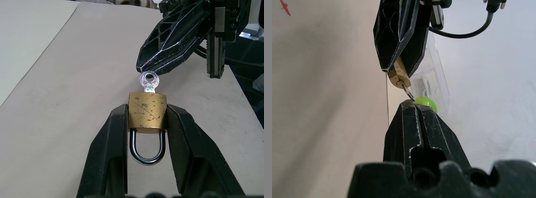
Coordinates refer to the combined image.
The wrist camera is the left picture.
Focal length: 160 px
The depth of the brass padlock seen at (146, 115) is 94 mm.
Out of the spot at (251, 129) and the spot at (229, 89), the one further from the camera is the spot at (229, 89).
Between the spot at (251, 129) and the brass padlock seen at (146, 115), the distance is 211 mm.
